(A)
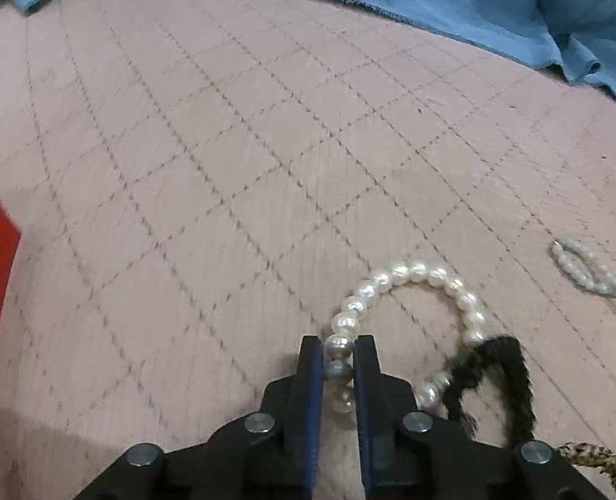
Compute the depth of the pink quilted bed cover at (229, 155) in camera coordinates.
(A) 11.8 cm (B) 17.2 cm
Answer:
(B) 17.2 cm
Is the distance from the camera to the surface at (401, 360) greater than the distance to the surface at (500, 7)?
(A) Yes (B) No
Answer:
(B) No
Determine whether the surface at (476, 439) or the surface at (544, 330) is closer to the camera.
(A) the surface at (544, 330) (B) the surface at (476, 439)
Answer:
(B) the surface at (476, 439)
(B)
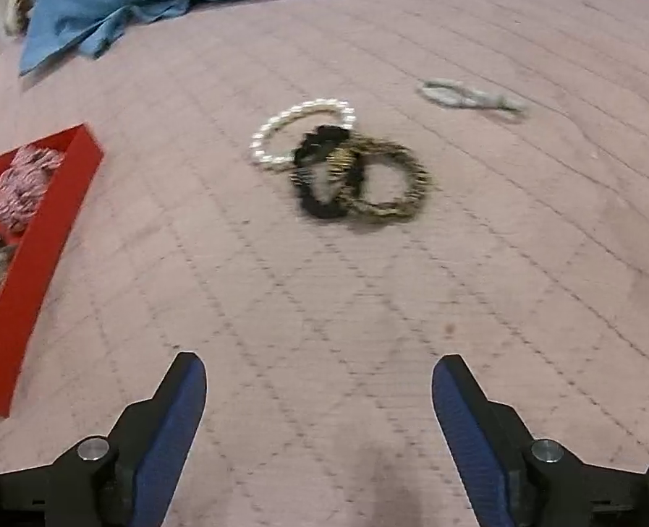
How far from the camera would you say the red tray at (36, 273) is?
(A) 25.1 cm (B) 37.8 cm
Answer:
(A) 25.1 cm
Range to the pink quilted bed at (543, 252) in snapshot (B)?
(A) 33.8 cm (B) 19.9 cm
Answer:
(B) 19.9 cm
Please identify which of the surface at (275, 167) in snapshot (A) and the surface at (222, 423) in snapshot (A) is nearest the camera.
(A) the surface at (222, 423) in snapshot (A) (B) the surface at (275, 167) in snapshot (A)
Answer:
(A) the surface at (222, 423) in snapshot (A)
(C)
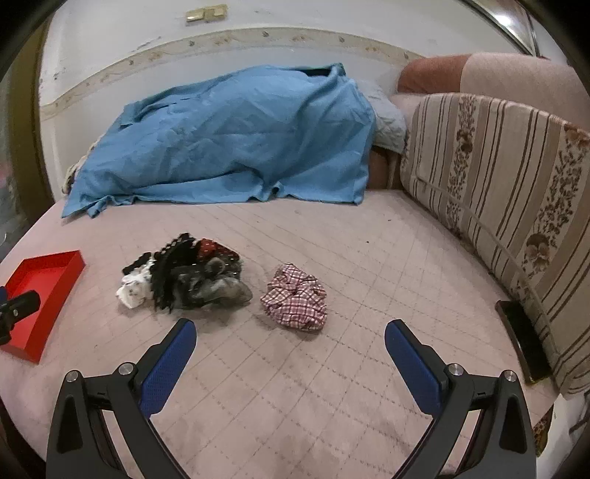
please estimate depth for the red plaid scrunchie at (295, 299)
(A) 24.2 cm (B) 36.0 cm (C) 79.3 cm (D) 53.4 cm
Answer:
(A) 24.2 cm
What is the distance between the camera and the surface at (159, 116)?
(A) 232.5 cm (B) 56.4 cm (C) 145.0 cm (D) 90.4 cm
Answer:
(B) 56.4 cm
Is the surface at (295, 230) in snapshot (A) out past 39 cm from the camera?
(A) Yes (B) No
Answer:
(B) No
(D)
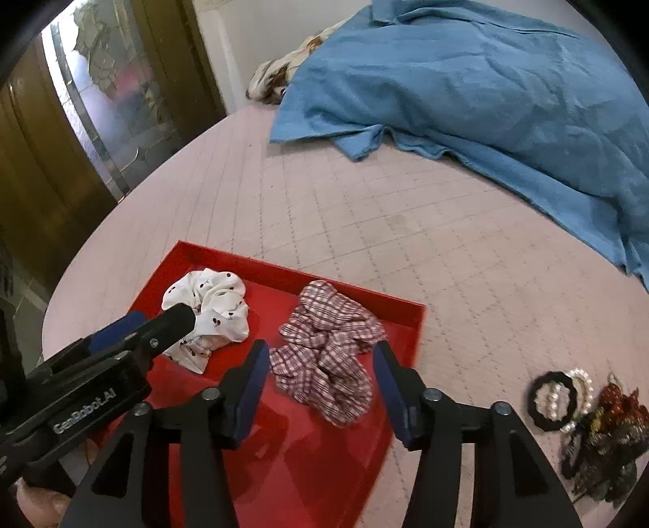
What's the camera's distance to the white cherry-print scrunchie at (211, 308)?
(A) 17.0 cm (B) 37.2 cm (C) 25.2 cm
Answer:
(A) 17.0 cm
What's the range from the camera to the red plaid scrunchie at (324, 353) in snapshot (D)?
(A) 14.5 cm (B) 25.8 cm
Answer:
(A) 14.5 cm
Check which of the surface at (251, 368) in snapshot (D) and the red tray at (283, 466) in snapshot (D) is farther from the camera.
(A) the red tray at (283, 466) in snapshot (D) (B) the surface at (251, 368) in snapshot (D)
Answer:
(A) the red tray at (283, 466) in snapshot (D)
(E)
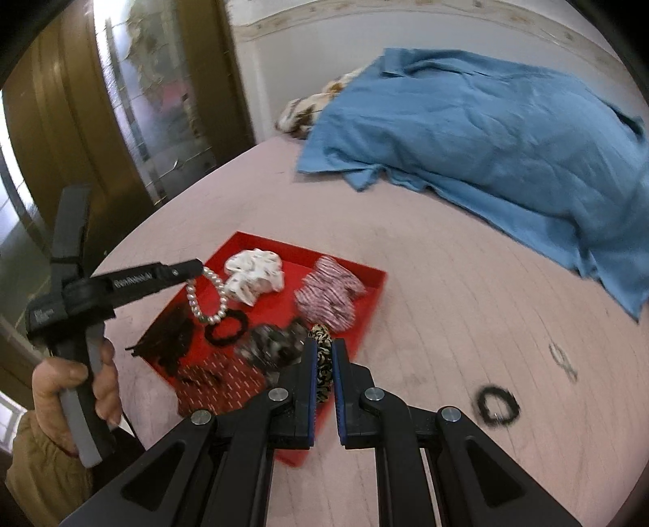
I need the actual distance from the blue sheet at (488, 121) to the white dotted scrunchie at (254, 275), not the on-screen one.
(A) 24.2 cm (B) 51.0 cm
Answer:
(B) 51.0 cm
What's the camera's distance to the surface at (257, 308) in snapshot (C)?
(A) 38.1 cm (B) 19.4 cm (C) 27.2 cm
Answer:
(C) 27.2 cm
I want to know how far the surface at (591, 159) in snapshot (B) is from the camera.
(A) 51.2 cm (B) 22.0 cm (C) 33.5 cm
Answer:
(B) 22.0 cm
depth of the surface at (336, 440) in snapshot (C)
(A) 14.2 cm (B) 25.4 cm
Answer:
(A) 14.2 cm
